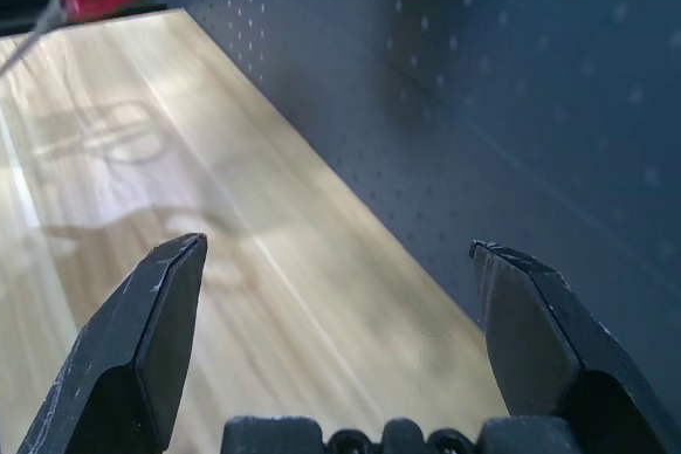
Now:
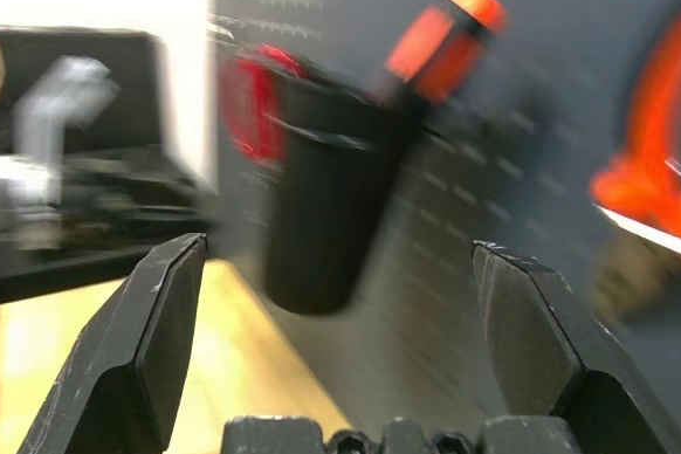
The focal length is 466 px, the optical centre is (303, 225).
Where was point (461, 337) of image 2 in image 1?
[453, 25]
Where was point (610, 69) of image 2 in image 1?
out of view
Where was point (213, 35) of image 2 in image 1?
out of view
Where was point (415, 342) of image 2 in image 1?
[398, 45]
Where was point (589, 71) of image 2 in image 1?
out of view
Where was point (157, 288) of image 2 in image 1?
on the gripper
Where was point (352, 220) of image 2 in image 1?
out of view
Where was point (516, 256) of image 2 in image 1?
on the gripper
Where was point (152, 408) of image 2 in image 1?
on the gripper
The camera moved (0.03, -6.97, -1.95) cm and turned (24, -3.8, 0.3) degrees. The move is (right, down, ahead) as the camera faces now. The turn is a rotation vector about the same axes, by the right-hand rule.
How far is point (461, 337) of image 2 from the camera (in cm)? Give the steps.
Same point in image 1: (453, 25)
Lens distortion: small
Corrected for the turn = (453, 25) rotated by (-24, 3.8, -0.3) degrees = (474, 229)
Parallax in y = 229 - 337 = -108 px
Pixels from centre = 229 - 225 = 4 px
Depth = (focal length * move down - pixels from centre * move ahead) / parallax = (466 * (-6.97) - 4 * (-1.95)) / (-108) = (-3248.02 - (-7.8)) / (-108) = -3240.22 / (-108) = 30.0 cm
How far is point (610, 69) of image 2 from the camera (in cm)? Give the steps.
Same point in image 1: out of view, so can't triangulate
Depth by eye ≈ 19.2 cm
